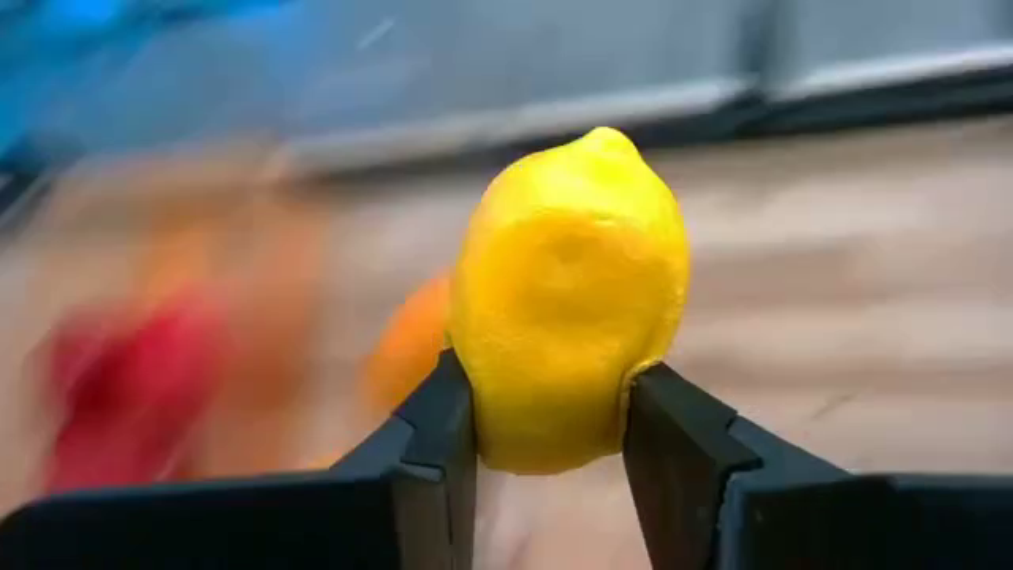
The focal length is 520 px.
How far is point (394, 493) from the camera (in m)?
0.038
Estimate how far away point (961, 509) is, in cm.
3.6
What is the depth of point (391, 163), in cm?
33.8
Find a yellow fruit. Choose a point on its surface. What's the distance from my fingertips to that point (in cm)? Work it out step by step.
Where the fingertips would meet: pixel (567, 375), depth ≈ 10.9 cm
Yellow fruit: pixel (572, 271), depth ≈ 8.7 cm
Forward = object depth − fingertip depth = 8.7 − 10.9 = -2.2 cm
Right of the fingertips ≈ -0.1 cm
Down from the fingertips ≈ -2.1 cm
Total distance = √(forward² + right² + down²) = √((-2.2)² + (-0.1)² + (-2.1)²) = 3.0 cm
